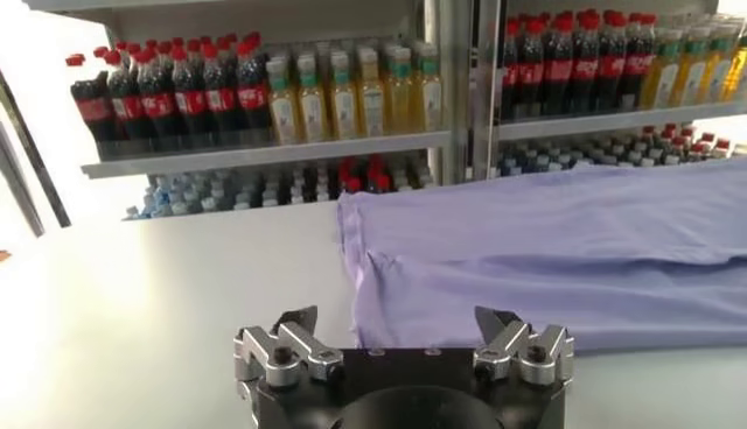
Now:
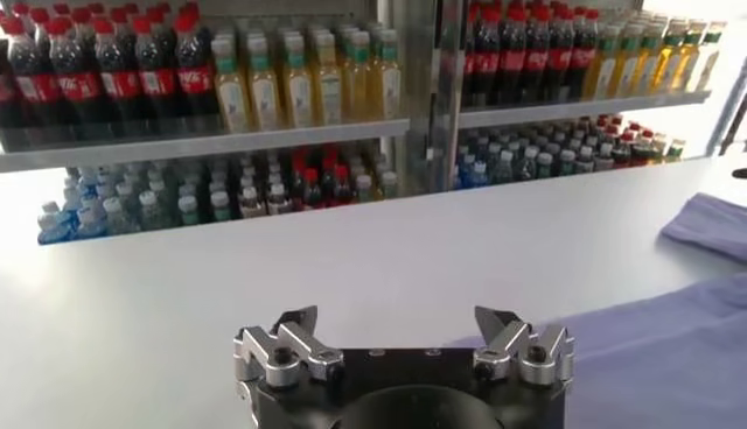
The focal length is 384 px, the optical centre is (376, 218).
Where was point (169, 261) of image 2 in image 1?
[199, 238]
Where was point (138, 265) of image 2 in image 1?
[174, 240]
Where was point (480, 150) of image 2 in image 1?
[529, 163]
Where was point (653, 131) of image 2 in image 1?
[730, 142]
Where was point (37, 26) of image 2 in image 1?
[131, 57]
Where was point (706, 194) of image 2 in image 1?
out of view
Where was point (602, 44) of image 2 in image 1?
[661, 50]
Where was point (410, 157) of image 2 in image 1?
[456, 169]
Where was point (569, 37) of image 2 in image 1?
[621, 44]
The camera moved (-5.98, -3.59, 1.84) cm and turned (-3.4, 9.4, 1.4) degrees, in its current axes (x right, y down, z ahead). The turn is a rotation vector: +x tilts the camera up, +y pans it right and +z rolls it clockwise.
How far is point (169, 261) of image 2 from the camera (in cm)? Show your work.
In image 1: (199, 238)
Lens distortion: small
Without the rotation = (199, 238) rotated by (3.4, -9.4, -1.4) degrees = (116, 222)
Parallax in x = 116 - 169 = -53 px
Pixels from centre = 116 - 376 = -260 px
Depth = (focal length * move right - pixels from centre * move ahead) / parallax = (384 * (-5.98) - (-260) * 1.84) / (-53) = (-2296.32 - (-478.4)) / (-53) = -1817.92 / (-53) = 34.3 cm
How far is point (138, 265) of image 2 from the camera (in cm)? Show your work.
In image 1: (174, 240)
Lens distortion: small
Without the rotation = (174, 240) rotated by (3.4, -9.4, -1.4) degrees = (86, 225)
Parallax in x = 86 - 138 = -52 px
Pixels from centre = 86 - 376 = -290 px
Depth = (focal length * move right - pixels from centre * move ahead) / parallax = (384 * (-5.98) - (-290) * 1.84) / (-52) = (-2296.32 - (-533.6)) / (-52) = -1762.72 / (-52) = 33.9 cm
